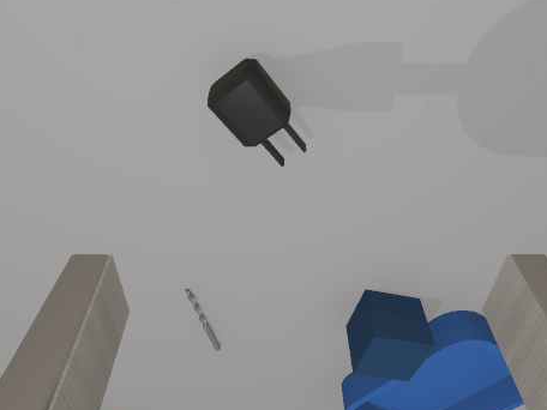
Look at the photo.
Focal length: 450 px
What depth would a depth sensor at the camera report for the tray at (x=438, y=387)?
a. 34.4 cm
b. 69.0 cm
=> a. 34.4 cm
Next: depth of the block at (x=389, y=336) minus depth of the plug at (x=252, y=107).
a. 10.0 cm
b. 6.8 cm
=> b. 6.8 cm
At what distance from the camera does the spot at (x=192, y=155) appear?
a. 32.5 cm
b. 22.5 cm
=> b. 22.5 cm
If I'm looking through this camera, how far away is the spot at (x=169, y=8)?
a. 12.1 cm
b. 18.5 cm
=> b. 18.5 cm
